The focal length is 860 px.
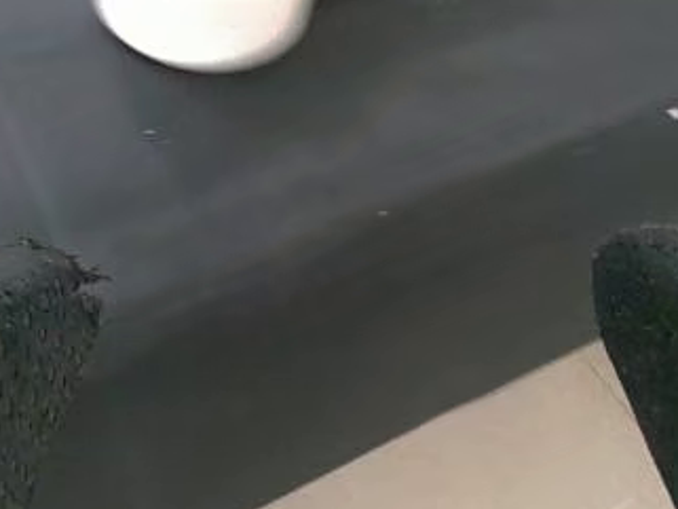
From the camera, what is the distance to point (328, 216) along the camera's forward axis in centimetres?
20.9

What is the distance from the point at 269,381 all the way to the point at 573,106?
0.373ft

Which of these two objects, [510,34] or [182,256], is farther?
[510,34]

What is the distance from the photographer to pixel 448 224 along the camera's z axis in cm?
22.0

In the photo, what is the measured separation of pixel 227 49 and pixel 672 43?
5.46 inches

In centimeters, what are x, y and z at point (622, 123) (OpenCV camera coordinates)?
(7.8, -3.7, 24.5)

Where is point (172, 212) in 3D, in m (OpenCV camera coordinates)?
(-0.039, -0.010, 0.200)

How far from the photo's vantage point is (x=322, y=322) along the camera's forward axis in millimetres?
212

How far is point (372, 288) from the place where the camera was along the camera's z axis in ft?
0.706

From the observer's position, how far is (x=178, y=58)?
0.723ft

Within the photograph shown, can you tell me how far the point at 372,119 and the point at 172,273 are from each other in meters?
0.070

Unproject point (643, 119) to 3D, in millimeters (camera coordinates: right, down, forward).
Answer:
(85, -38, 248)

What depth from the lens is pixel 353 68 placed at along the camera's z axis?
0.234m

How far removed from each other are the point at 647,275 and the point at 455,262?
13.2cm

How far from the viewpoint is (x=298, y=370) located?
0.716 feet

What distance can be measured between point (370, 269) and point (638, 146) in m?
0.088

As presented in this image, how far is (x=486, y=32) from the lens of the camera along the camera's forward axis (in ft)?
0.828

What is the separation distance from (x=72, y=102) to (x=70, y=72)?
0.033 ft

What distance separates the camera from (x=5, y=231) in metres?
0.187
